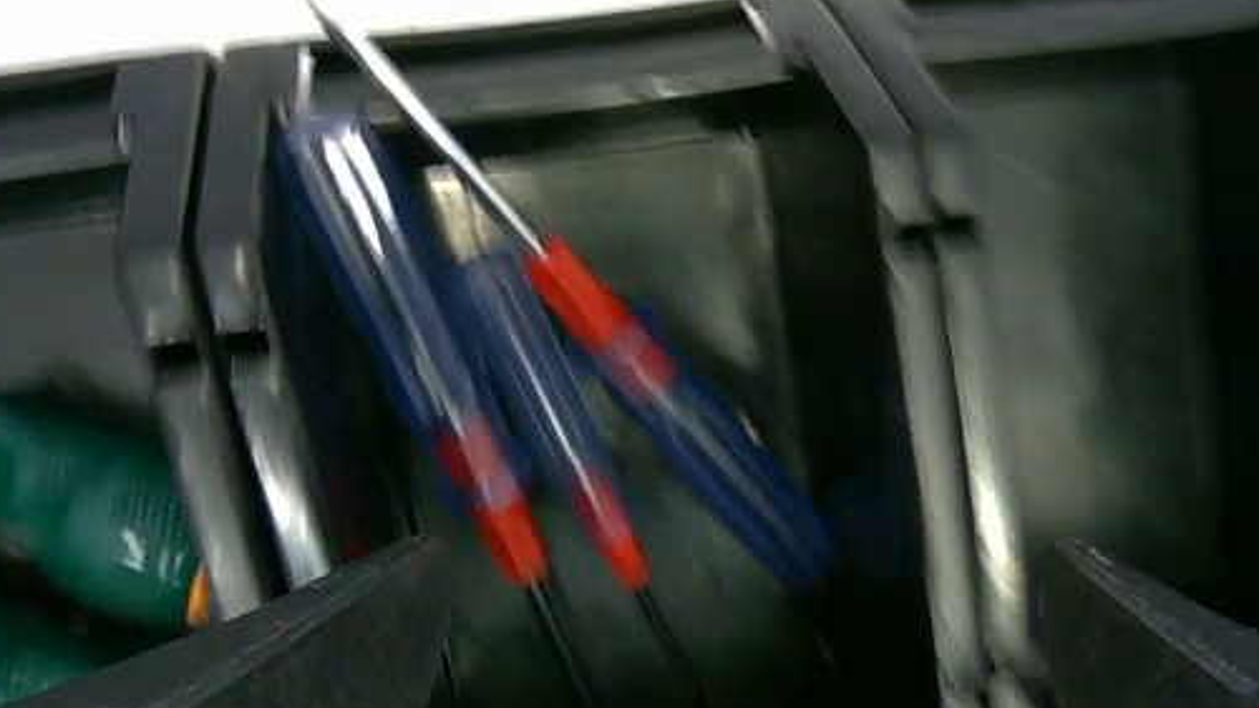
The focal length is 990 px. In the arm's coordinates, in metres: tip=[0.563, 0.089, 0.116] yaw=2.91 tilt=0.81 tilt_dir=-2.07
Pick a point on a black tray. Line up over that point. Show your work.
Black tray: pixel (915, 336)
Going straight down, the gripper lands at: (649, 468)
Offset right in the image ~ 0.039 m
Offset up in the image ~ 0.033 m
Image right, in the arm's axes = (cos(yaw), sin(yaw)) = (cos(2.91), sin(2.91)) = (-0.973, 0.230)
Image up, in the arm's axes = (-sin(yaw), cos(yaw)) = (-0.230, -0.973)
Move = offset right * image right + offset up * image up = 0.039 * (-0.973, 0.230) + 0.033 * (-0.230, -0.973) = (-0.046, -0.023) m
New position = tip + move = (0.563, 0.089) + (-0.046, -0.023) = (0.517, 0.066) m
Distance to move = sqrt((-0.046)**2 + (-0.023)**2) = 0.051 m
Already lined up (within 0.02 m)? 0.051 >= 0.02, so no
